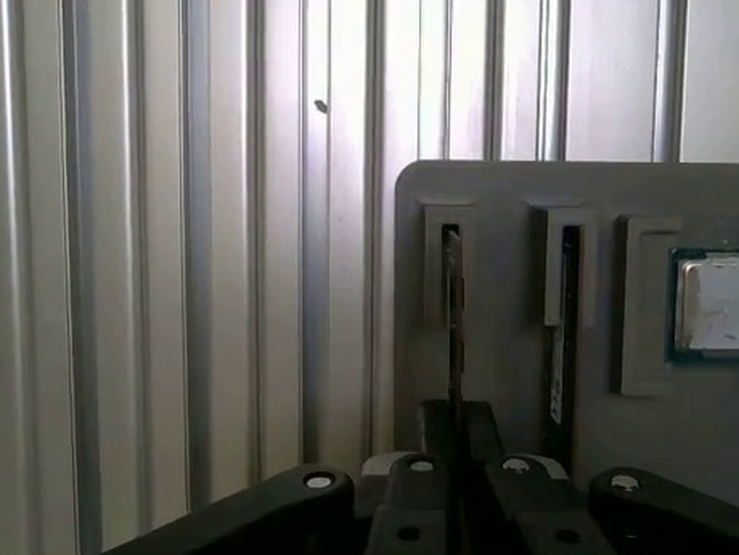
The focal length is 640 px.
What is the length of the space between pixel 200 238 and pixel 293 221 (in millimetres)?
32

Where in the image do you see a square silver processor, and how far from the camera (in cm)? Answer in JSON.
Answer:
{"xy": [726, 304], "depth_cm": 19.4}

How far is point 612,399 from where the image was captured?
0.21 metres

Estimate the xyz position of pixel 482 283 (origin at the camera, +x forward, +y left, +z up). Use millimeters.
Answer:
(207, -37, -2)

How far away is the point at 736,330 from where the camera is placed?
0.640 feet

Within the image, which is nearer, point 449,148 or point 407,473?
point 407,473

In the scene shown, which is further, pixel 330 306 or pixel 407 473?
pixel 330 306

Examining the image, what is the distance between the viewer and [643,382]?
0.20 m

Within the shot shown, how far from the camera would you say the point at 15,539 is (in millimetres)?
236

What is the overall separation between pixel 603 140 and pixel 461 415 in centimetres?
11.0

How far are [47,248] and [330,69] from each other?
11.4 cm

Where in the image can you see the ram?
(453, 311)

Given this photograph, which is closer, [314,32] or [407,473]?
[407,473]

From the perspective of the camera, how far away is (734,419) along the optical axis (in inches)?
8.27

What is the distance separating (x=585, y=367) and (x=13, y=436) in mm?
200

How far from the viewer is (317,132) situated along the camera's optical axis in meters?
0.21

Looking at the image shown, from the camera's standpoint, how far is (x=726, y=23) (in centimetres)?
20.0

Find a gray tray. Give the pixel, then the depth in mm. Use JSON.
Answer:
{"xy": [696, 451], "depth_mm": 212}

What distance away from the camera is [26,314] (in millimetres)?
226

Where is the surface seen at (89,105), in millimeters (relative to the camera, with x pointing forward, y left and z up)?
(215, 94, 58)
